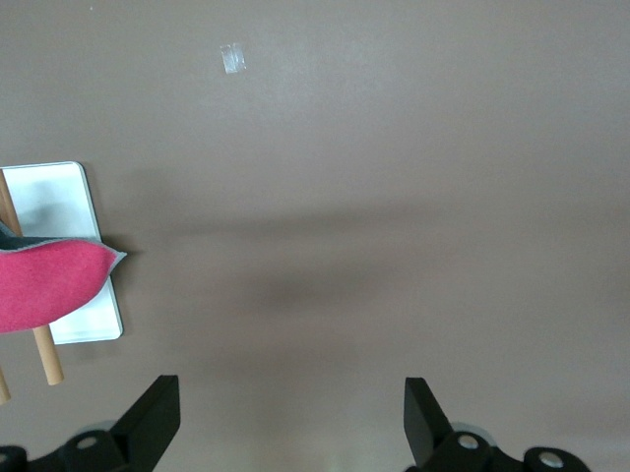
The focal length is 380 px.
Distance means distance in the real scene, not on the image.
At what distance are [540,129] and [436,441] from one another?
0.48 metres

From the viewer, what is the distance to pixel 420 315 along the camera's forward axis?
0.53 meters

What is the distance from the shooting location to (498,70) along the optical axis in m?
0.45

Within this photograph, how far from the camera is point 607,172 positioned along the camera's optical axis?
48.7cm

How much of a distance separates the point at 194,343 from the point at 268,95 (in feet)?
1.14

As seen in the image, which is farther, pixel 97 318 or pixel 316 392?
pixel 316 392

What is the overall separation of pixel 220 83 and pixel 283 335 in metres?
0.34

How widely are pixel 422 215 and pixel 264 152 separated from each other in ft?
0.71

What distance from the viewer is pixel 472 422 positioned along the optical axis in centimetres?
58.3

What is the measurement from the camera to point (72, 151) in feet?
1.52

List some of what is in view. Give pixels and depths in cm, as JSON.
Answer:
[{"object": "cloth", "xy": [49, 287], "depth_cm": 40.5}]

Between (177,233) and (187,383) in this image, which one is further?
(187,383)

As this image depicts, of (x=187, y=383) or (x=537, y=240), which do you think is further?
(x=187, y=383)

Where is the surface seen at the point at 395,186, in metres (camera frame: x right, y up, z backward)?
(0.098, 0.068, -0.484)

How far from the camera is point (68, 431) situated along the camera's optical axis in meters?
0.57

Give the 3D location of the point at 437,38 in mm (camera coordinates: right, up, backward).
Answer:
(139, 234, -440)

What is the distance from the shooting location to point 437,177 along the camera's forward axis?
48.3cm

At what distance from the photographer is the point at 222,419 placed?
1.868 feet
